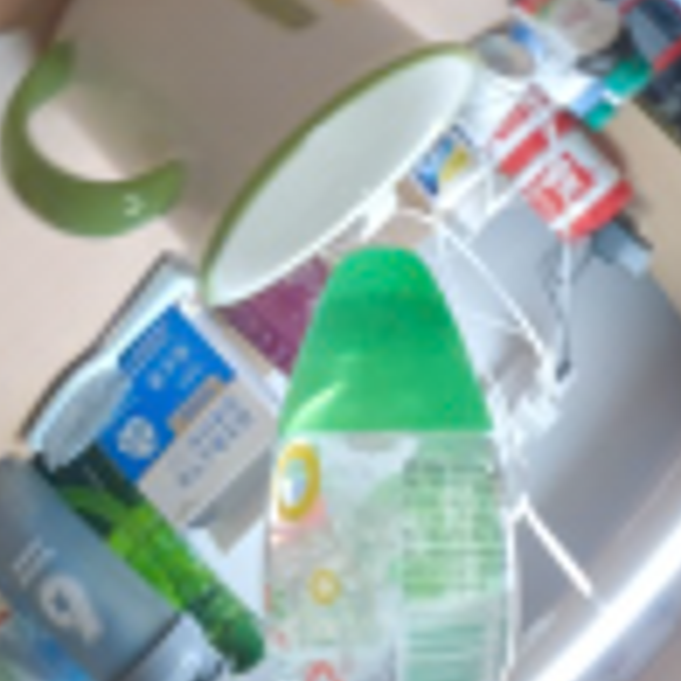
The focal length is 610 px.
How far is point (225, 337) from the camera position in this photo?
1.593ft

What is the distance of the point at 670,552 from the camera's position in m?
0.41

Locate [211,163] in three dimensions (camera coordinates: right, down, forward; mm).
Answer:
(-27, -38, 123)

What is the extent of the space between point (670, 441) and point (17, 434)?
2.509 ft

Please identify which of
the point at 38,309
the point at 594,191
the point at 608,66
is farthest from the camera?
the point at 594,191

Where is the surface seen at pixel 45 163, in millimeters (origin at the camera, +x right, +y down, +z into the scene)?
(-60, -39, 111)

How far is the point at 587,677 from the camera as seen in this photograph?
38.2 centimetres

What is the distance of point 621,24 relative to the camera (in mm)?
366

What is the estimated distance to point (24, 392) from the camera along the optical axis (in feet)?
1.10

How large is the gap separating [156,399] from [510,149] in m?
0.40

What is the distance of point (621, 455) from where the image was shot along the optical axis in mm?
721

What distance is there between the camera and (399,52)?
0.384 ft

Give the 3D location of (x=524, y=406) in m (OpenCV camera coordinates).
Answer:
(0.205, 0.070, 0.658)

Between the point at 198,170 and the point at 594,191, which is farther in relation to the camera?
the point at 594,191

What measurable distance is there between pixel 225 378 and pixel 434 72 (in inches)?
12.46

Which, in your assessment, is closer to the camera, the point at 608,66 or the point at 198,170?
the point at 198,170

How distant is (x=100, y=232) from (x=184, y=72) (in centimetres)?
4.0

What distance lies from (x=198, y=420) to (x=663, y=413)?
2.046ft

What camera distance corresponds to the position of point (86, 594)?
349mm

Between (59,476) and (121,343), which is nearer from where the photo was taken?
(121,343)

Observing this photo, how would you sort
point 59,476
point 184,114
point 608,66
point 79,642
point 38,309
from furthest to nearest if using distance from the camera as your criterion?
point 59,476
point 608,66
point 79,642
point 38,309
point 184,114

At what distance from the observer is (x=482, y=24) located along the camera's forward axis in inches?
16.39

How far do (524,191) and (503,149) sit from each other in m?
0.05
